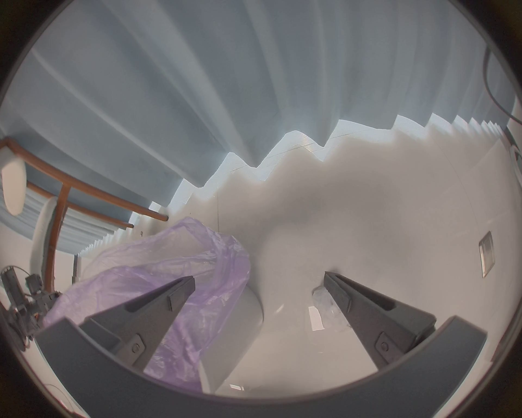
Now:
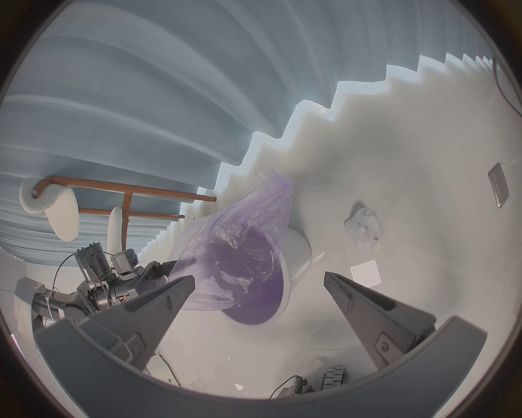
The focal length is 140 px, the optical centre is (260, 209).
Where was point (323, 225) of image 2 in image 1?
[285, 289]
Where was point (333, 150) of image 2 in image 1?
[316, 198]
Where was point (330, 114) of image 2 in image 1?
[321, 153]
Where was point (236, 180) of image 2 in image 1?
[194, 204]
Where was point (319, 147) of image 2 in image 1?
[299, 190]
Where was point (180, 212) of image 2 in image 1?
[130, 221]
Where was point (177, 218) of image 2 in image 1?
[125, 226]
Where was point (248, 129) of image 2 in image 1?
[222, 148]
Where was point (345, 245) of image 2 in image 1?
[308, 319]
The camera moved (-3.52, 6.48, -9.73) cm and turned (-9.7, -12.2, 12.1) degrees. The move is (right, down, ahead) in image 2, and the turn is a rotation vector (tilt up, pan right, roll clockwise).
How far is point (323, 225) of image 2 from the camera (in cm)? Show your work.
In image 1: (285, 289)
Lens distortion: too large to triangulate
Depth by eye ≈ 39.7 cm
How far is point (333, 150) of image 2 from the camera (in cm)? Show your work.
In image 1: (316, 198)
Lens distortion: too large to triangulate
Depth by eye ≈ 39.7 cm
